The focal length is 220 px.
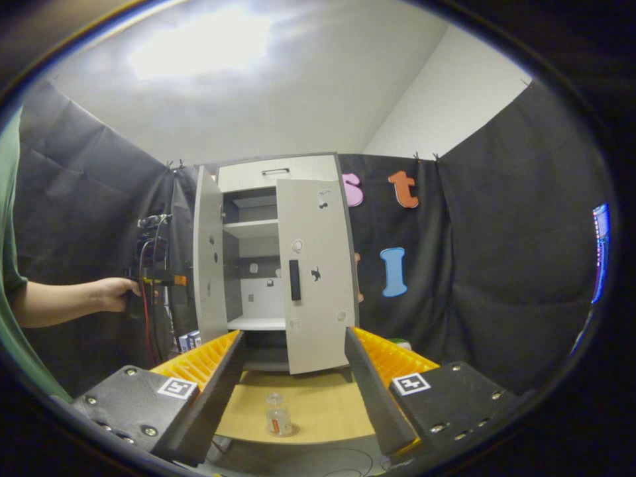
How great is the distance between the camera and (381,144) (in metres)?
2.301

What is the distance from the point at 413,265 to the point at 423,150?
1.191m

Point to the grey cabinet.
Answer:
(264, 218)

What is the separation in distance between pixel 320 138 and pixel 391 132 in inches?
38.52

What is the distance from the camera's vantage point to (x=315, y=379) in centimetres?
77.7

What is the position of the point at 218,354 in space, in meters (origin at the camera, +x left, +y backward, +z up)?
(0.062, -0.107, -0.085)

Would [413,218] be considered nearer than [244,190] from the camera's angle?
No

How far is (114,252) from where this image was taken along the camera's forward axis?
0.523m

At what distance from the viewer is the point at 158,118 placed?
1498 mm

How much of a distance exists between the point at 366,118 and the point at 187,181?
2.237 meters

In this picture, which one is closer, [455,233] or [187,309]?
[187,309]

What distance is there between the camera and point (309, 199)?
790 millimetres

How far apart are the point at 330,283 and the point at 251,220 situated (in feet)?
1.937

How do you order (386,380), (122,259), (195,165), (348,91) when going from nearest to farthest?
(386,380) < (122,259) < (195,165) < (348,91)

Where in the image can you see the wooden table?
(324, 404)

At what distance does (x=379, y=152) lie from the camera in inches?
92.58

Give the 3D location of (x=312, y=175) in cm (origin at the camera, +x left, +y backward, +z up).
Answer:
(1.8, -84.4, 29.4)

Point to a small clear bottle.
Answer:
[278, 416]

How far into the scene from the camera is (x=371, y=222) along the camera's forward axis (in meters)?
1.182

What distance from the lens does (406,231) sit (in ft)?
3.901
